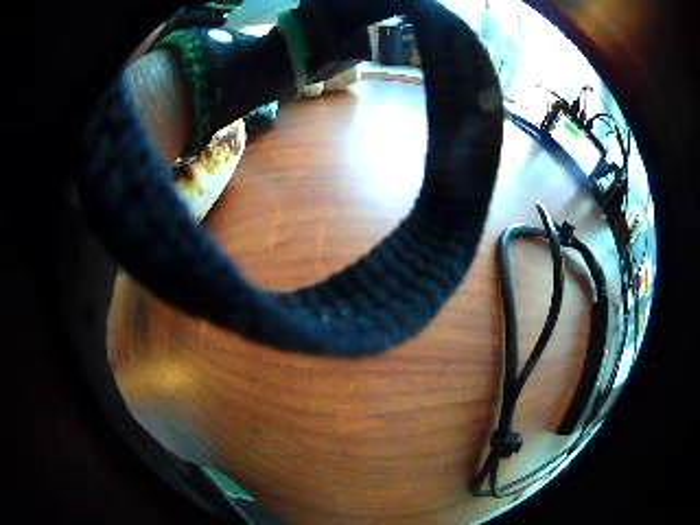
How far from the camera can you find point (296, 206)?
0.608 feet

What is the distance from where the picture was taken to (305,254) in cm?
16.6

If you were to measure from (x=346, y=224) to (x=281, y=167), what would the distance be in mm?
133

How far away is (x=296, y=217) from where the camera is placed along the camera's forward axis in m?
0.18

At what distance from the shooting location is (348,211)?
19.2 centimetres

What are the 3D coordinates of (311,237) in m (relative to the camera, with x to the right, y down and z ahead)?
(-0.047, -0.017, 0.174)

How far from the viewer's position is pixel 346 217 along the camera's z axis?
189mm

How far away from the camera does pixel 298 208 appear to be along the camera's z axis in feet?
0.60

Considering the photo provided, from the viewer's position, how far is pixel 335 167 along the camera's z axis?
21.7 centimetres

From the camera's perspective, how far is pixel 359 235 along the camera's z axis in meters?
0.18

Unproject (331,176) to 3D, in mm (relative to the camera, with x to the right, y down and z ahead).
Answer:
(-32, -104, 210)

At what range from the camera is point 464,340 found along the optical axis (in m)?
0.13

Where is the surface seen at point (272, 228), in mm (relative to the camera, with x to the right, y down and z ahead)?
(-92, -27, 170)
